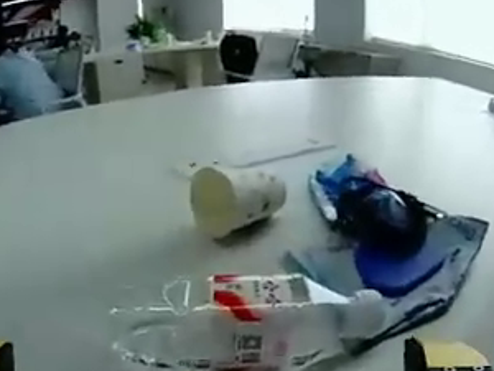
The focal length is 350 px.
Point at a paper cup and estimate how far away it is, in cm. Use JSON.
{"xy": [234, 200], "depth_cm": 30.9}
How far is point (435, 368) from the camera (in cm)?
7.5
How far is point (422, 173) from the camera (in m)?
0.462
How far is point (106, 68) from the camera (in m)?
2.947
